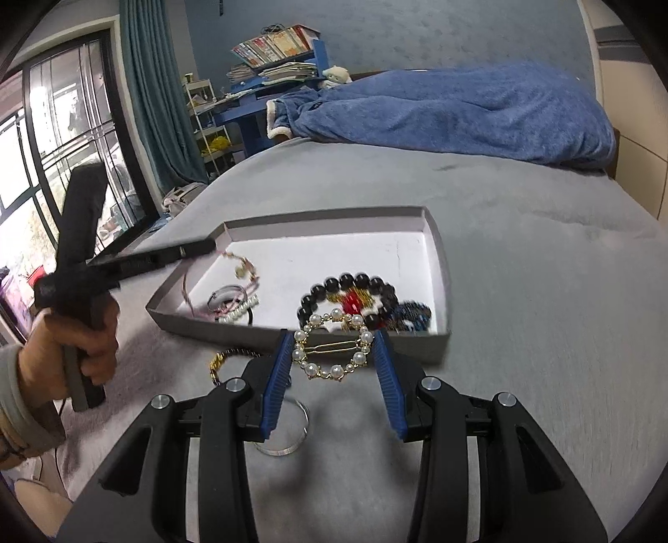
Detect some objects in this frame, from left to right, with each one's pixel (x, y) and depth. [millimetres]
- black and gold bracelet: [220, 358], 205 mm
- silver bangle: [233, 290], 283 mm
- gray cardboard box: [297, 251], 324 mm
- white pearl hair clip: [300, 352], 119 mm
- black bead bracelet: [374, 285], 235 mm

